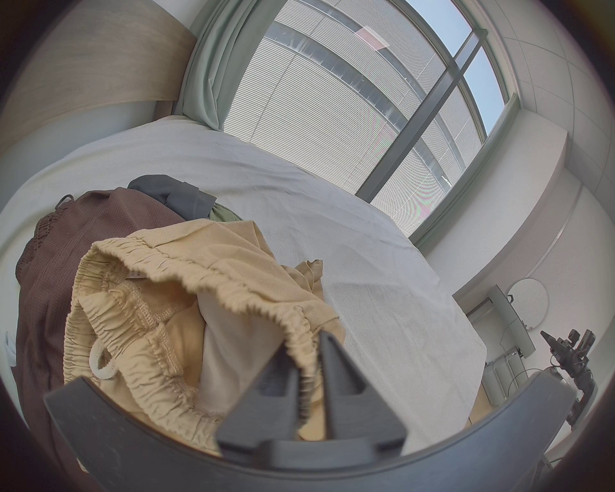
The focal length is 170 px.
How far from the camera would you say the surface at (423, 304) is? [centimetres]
49.9 centimetres
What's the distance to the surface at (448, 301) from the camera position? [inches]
28.0 inches
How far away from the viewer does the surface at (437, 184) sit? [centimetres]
147.3 centimetres
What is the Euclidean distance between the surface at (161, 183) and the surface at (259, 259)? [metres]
0.219 metres
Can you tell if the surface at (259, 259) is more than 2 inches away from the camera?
yep
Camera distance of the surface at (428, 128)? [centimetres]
105.0 centimetres
